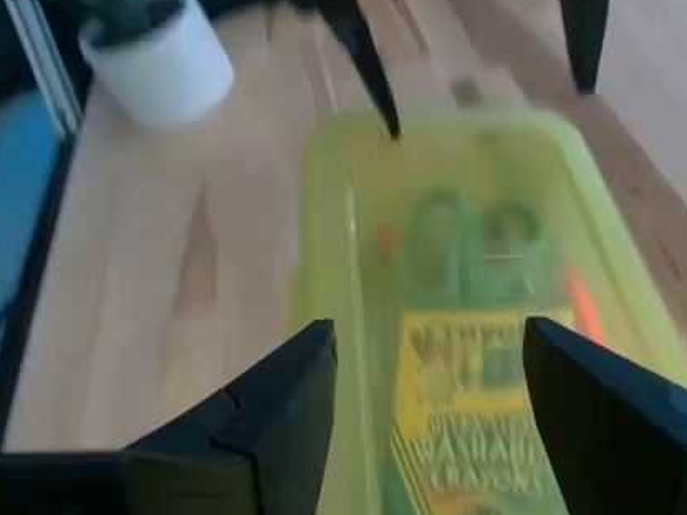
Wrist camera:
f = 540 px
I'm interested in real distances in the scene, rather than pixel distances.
**How far is the spot at pixel (499, 15) to the spot at pixel (441, 63)?**
~6.9 centimetres

**Any idea how far the spot at pixel (421, 244) is from the spot at pixel (90, 62)?**
~30.7 centimetres

**How far apart are the spot at pixel (619, 73) and the spot at pixel (207, 262) in real space, point to point?**
~29.9 centimetres

**Which has the lower depth value, the spot at pixel (619, 73) or the spot at pixel (441, 63)?**
The spot at pixel (619, 73)

**The spot at pixel (90, 62) is less than 20 centimetres from camera, true? Write 1 for yes and 0 for no.**
0

**please estimate depth for the spot at pixel (421, 244)**
~30.2 centimetres

**Under 20 centimetres from the camera, the spot at pixel (499, 15)? Write 1 for yes and 0 for no.**
0

**Depth estimate for the spot at pixel (15, 322), please.**
~37.4 centimetres

